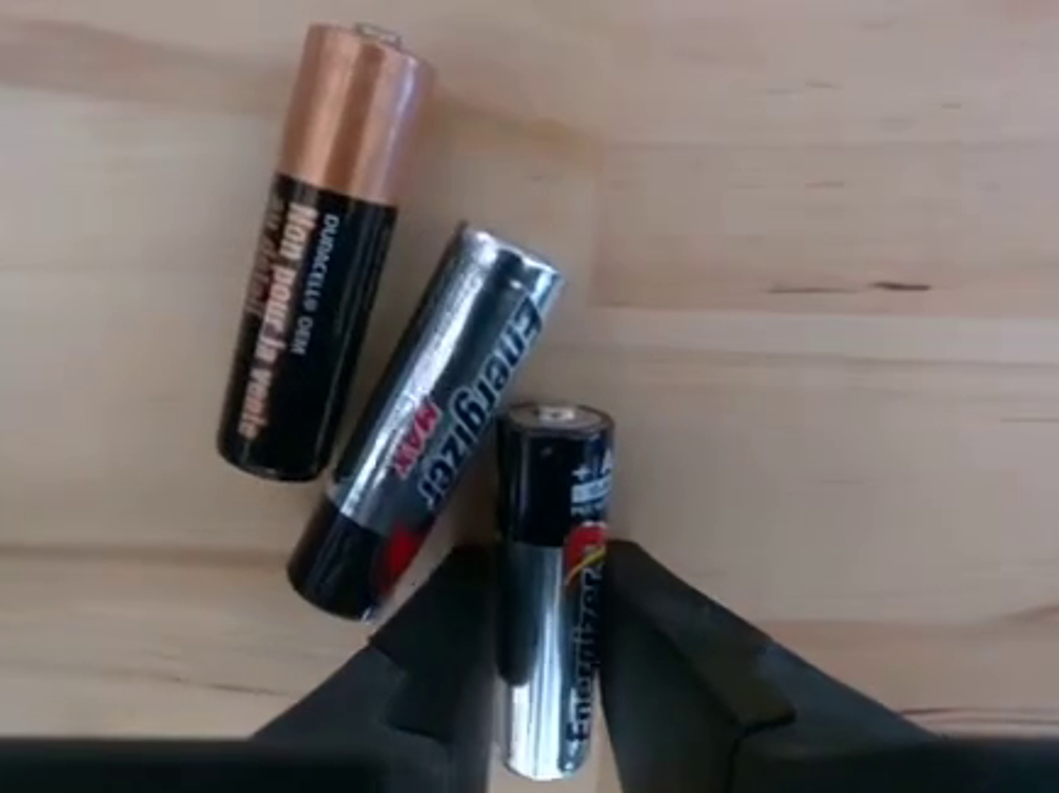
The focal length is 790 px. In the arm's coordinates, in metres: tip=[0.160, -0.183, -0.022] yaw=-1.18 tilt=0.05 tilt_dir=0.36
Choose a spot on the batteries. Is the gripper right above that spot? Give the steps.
Batteries: at (542, 574)
Where the gripper would land: (539, 582)
Gap right in the picture: about -0.002 m
Gap up in the picture: about 0.013 m
Picture right, in the arm's axes = (cos(yaw), sin(yaw)) = (cos(-1.18), sin(-1.18)) = (0.381, -0.925)
Picture up, in the arm's axes = (-sin(yaw), cos(yaw)) = (0.925, 0.381)
Move = gap right * picture right + gap up * picture up = -0.002 * (0.381, -0.925) + 0.013 * (0.925, 0.381) = (0.011, 0.007) m
Target = tip + move = (0.160, -0.183) + (0.011, 0.007) = (0.171, -0.176) m
Distance to move = sqrt(0.011^2 + 0.007^2) = 0.013 m
Lined up (within 0.02 m)? 0.013 < 0.02, so yes
